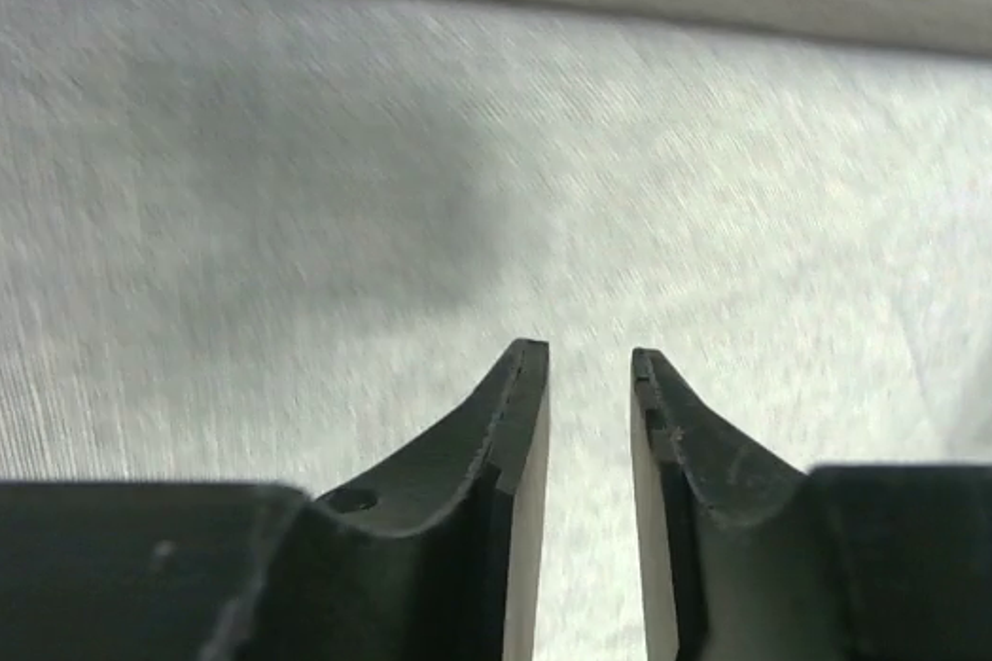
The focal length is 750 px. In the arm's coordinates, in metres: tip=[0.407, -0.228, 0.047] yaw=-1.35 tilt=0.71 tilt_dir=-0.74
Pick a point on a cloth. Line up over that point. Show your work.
Cloth: pixel (288, 211)
Where the gripper would land: (502, 284)
Gap right in the picture ≈ -0.042 m
Gap up in the picture ≈ 0.030 m
Picture right, in the arm's axes = (cos(yaw), sin(yaw)) = (cos(-1.35), sin(-1.35)) = (0.219, -0.976)
Picture up, in the arm's axes = (-sin(yaw), cos(yaw)) = (0.976, 0.219)
Move = gap right * picture right + gap up * picture up = -0.042 * (0.219, -0.976) + 0.030 * (0.976, 0.219) = (0.020, 0.048) m
New position = tip + move = (0.407, -0.228) + (0.020, 0.048) = (0.427, -0.180) m
Distance to move = sqrt(0.020^2 + 0.048^2) = 0.052 m
Lined up before moving (within 0.02 m)? 0.052 >= 0.02, so no
